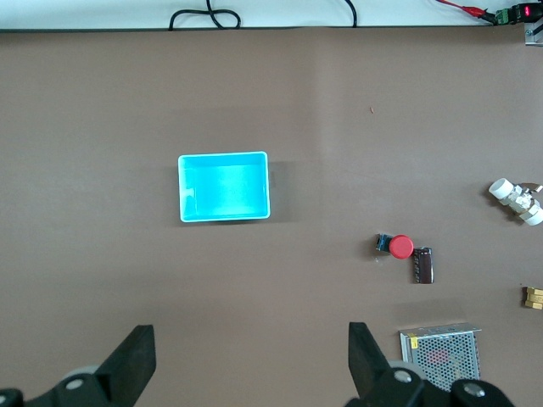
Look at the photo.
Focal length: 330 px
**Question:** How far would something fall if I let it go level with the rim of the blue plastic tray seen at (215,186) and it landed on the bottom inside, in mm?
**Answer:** 67 millimeters

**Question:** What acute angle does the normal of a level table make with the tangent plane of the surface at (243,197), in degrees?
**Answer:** 89 degrees

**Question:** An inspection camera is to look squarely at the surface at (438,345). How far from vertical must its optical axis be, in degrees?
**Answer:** 7 degrees

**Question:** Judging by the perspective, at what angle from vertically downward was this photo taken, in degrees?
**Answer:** 2 degrees

